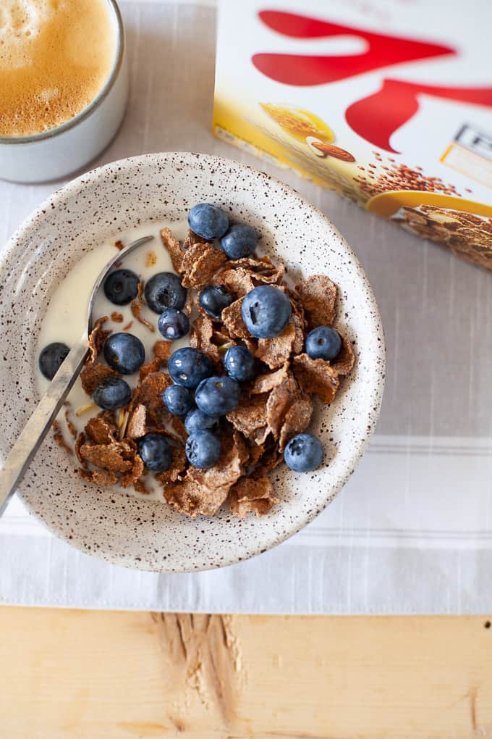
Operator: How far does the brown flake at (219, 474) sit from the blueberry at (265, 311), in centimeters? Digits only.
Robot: 6.5
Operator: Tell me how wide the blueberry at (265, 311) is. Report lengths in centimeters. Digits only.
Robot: 2.0
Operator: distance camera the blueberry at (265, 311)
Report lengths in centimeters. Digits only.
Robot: 40.1
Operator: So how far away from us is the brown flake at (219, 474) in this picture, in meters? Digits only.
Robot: 0.414
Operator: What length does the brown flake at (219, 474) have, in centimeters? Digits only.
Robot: 3.4
